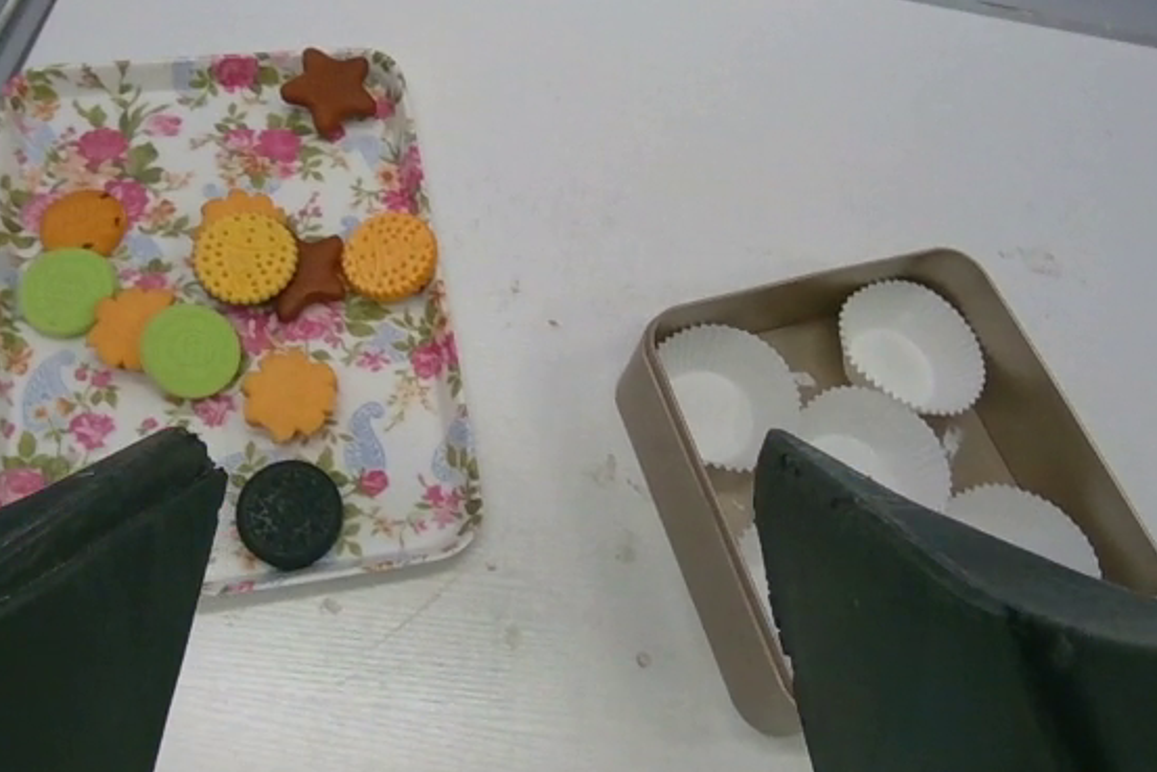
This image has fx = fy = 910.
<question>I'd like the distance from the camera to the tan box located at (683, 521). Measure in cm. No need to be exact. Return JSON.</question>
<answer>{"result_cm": 40}</answer>
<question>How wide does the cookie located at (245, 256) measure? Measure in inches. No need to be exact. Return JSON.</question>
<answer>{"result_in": 2}</answer>
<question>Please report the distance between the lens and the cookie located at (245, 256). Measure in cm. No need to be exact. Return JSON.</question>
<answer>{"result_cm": 43}</answer>
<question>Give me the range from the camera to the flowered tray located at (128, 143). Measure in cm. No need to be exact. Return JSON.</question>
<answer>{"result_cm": 48}</answer>
